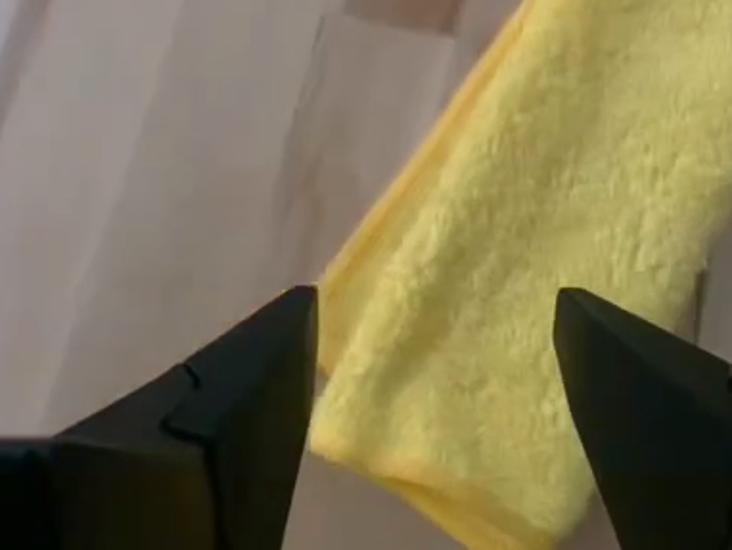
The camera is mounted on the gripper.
How much lateral travel brings the tool tip in line with the towel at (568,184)?
Answer: 0.040 meters to the right, more or less.
How far should I advance the hand so its fingertips are level with the towel?
Answer: It's 0.072 meters.
